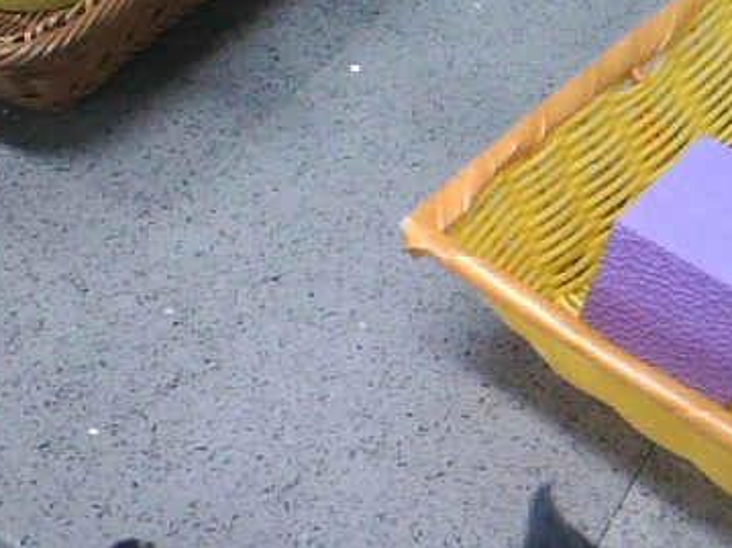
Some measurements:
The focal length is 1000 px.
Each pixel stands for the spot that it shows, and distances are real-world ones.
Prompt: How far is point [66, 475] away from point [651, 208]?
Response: about 22.5 cm

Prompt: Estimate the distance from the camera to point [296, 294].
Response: about 41.6 cm

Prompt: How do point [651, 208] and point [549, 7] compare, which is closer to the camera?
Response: point [651, 208]

